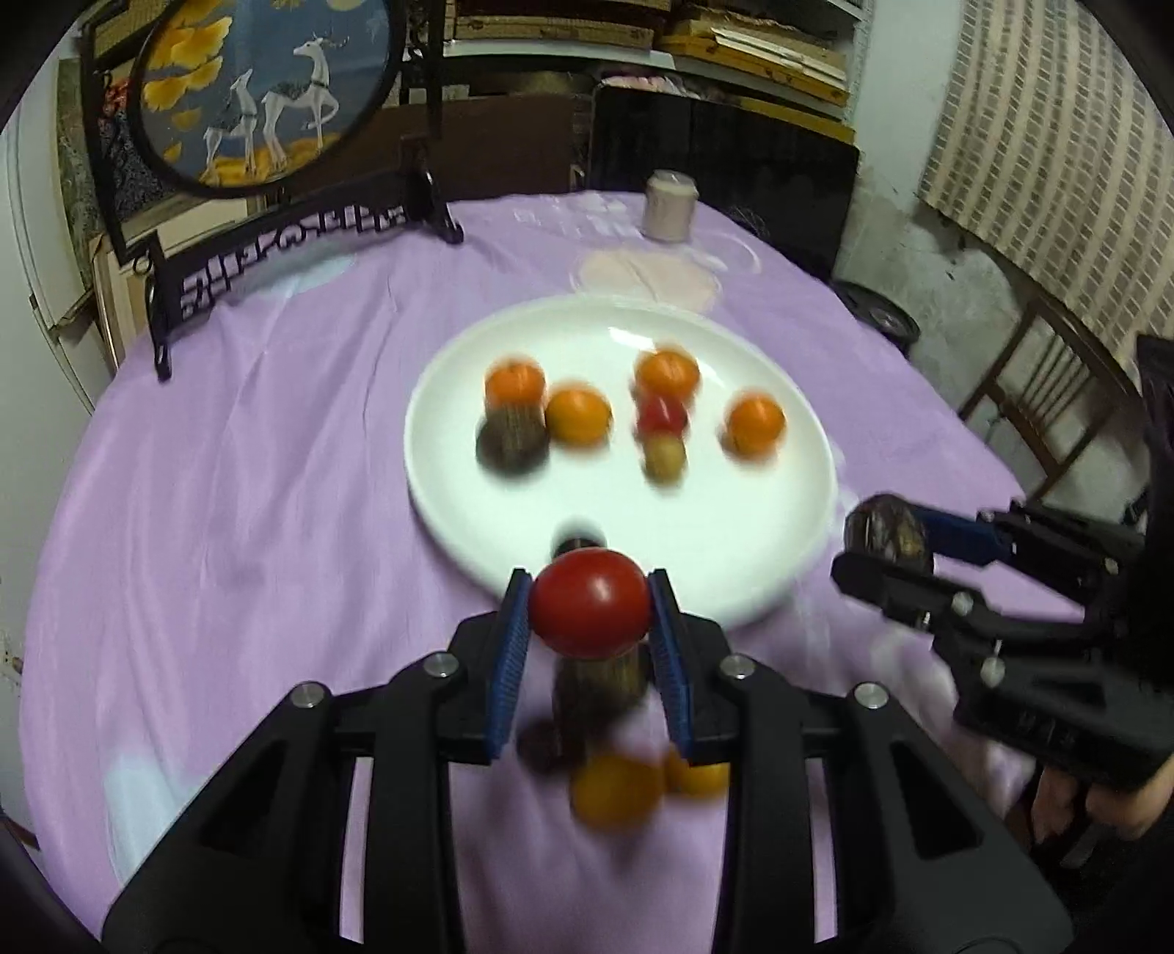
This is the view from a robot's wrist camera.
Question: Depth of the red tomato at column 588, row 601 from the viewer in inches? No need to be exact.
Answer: around 4 inches

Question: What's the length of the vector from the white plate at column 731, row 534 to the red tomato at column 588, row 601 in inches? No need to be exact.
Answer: around 6 inches

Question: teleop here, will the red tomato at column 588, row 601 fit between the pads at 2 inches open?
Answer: yes

